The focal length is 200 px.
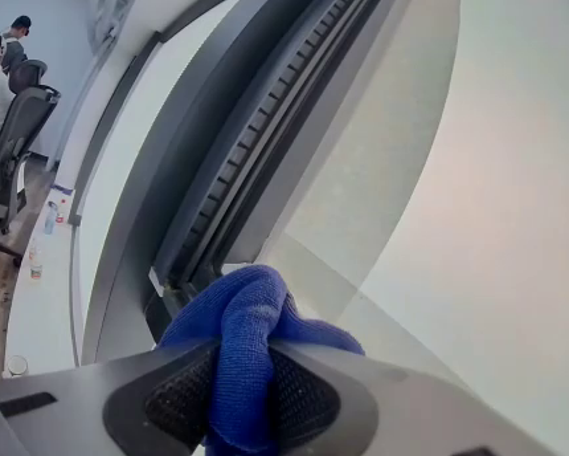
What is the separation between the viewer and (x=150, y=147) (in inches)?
5.81

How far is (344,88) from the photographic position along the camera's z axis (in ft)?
0.531

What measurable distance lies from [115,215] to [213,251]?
124mm

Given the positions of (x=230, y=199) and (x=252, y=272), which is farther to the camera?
(x=230, y=199)

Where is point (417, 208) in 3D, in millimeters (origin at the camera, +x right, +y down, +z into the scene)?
(102, -16, 144)

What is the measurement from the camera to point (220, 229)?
0.149 m

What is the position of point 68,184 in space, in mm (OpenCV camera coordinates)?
(-2512, -589, 1519)

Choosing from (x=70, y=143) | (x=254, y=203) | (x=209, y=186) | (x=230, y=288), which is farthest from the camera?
(x=70, y=143)

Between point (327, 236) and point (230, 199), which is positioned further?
point (327, 236)

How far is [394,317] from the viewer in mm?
134

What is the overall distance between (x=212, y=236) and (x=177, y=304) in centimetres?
6.0

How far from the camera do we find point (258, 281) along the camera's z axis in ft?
0.343

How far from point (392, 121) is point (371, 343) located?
0.611 feet

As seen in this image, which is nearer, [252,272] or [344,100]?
[252,272]

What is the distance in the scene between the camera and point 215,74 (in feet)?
0.409

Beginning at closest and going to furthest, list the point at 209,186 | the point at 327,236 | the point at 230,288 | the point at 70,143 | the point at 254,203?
1. the point at 230,288
2. the point at 209,186
3. the point at 254,203
4. the point at 327,236
5. the point at 70,143

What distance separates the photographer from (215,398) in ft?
0.232

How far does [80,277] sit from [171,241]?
129.8 cm

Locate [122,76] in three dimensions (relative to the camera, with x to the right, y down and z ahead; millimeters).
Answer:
(-1688, -1765, 1485)

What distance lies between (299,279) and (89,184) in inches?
73.70

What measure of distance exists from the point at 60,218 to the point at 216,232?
1.884 meters

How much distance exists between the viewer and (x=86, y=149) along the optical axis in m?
1.541

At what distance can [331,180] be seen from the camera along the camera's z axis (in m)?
0.183
